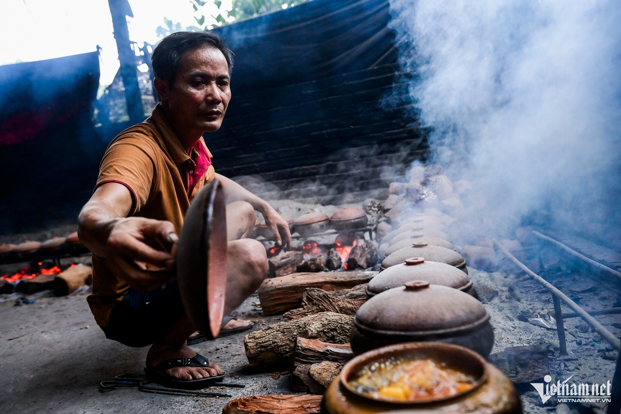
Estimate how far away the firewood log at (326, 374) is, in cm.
222.1
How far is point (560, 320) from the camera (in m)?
2.48
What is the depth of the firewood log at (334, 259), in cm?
543.4
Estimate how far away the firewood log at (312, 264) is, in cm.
517.2
